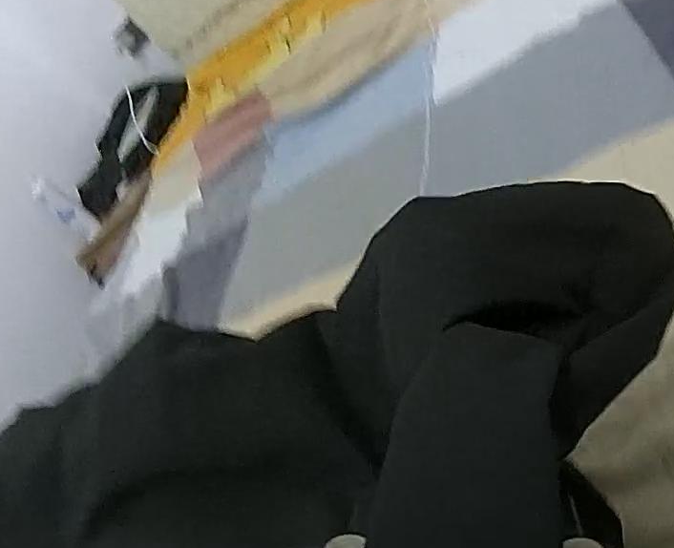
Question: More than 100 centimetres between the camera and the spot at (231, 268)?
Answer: No.

